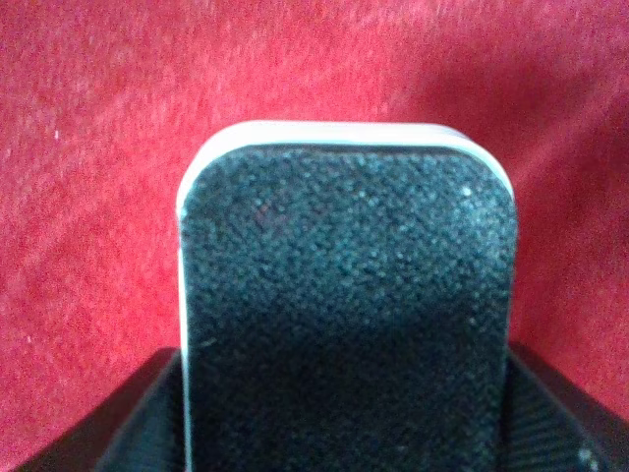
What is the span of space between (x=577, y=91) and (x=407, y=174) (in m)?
0.134

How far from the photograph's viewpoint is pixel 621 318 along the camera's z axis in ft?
0.760

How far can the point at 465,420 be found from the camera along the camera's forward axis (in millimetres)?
104

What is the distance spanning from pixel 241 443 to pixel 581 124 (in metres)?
0.163

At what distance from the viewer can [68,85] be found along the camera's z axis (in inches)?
8.43

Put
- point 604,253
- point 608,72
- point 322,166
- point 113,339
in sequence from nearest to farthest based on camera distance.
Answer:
point 322,166 → point 608,72 → point 604,253 → point 113,339

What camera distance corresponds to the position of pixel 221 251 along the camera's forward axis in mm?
96

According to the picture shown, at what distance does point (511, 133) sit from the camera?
0.683 ft

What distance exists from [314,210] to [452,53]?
0.127 m

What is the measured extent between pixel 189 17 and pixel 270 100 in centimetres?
3.8

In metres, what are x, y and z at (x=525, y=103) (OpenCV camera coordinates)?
(0.072, -0.043, 0.204)

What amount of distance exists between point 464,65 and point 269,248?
0.437 feet

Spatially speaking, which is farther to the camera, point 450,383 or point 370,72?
point 370,72

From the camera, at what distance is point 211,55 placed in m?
0.206

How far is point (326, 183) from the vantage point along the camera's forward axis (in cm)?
9.5

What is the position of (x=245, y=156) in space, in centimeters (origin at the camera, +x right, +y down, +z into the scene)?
(-1.1, -1.2, 9.4)

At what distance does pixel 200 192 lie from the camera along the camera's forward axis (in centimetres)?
9.4

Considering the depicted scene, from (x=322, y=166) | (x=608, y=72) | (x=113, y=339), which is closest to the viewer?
(x=322, y=166)

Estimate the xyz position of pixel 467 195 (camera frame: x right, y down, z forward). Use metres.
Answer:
(0.025, -0.006, 0.096)

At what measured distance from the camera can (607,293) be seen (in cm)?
22.8

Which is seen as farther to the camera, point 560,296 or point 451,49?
point 560,296

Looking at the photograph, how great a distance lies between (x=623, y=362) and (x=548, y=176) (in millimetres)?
85
